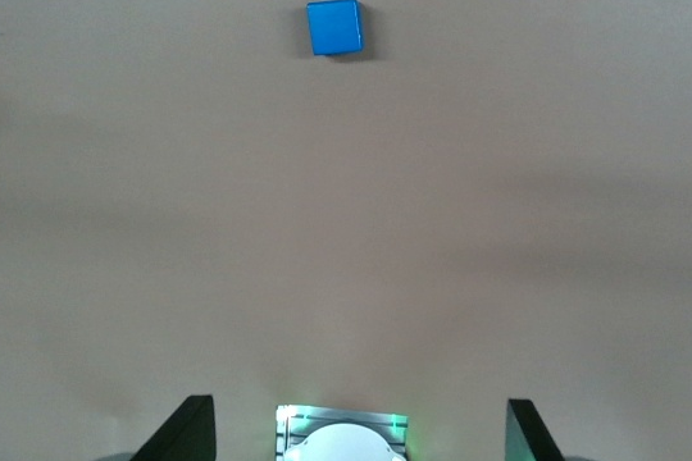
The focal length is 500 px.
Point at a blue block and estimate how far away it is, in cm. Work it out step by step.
Location: (335, 19)
Edges: (332, 0), (338, 52)
Span in the image = √((338 − 332)² + (52 − 0)²) = 52 px
Actual span ≈ 4.9 cm
Depth = focal length × actual span / span in the image = 500 × 4.9 / 52 = 47.1 cm
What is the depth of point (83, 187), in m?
0.60
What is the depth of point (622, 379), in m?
0.71
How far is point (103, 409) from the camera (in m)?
0.72
